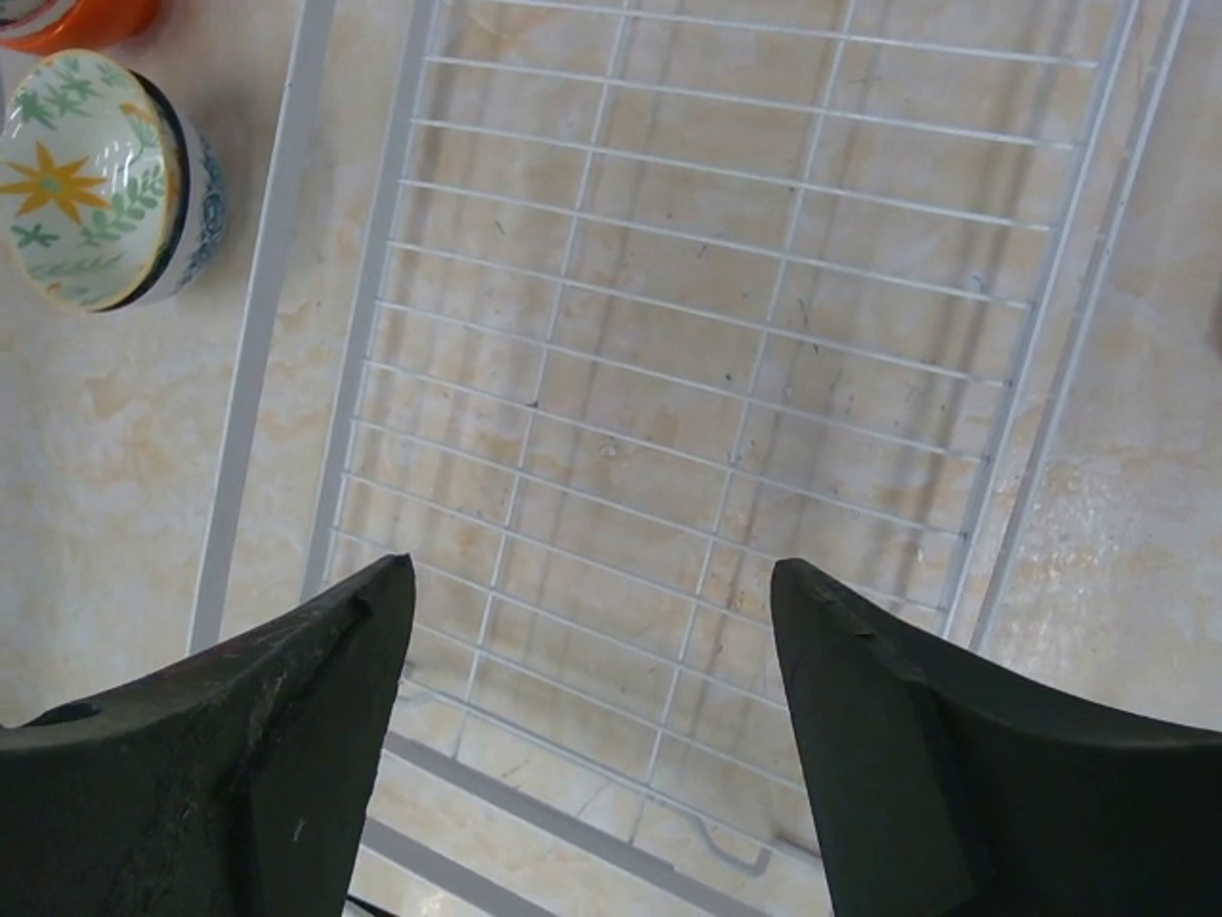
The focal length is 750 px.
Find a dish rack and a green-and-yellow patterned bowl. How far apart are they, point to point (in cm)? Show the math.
Dish rack: pixel (659, 358), depth ~ 33.3 cm
Green-and-yellow patterned bowl: pixel (90, 176), depth ~ 39.9 cm
Gap in the image plane ~ 32.1 cm
Depth gap = 39.9 - 33.3 = 6.6 cm
Total distance = sqrt(gap in the image plane**2 + depth gap**2) = sqrt(32.1**2 + 6.6**2) = 32.8 cm
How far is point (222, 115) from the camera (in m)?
0.412
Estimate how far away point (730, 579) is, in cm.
32.7
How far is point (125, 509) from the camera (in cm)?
45.0
